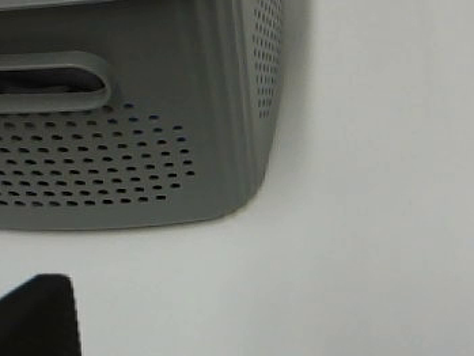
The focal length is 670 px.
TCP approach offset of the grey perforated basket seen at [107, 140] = 22.9 centimeters.
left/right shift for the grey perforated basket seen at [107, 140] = Left: 10.9 centimeters.
